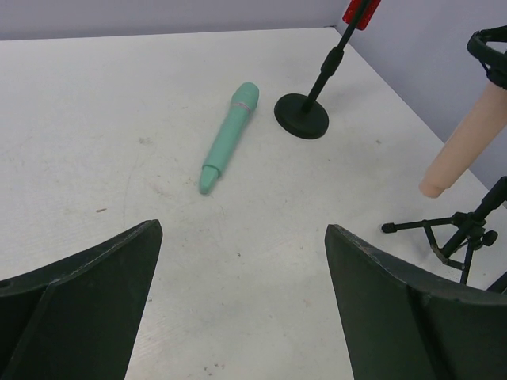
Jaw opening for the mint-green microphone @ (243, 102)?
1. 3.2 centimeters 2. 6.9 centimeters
1
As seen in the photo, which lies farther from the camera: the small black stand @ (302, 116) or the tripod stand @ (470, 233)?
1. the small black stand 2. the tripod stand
1
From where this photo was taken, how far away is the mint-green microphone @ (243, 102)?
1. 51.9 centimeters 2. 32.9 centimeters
1
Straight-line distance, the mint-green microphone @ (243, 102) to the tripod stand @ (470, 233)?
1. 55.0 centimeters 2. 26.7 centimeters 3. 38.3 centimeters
3
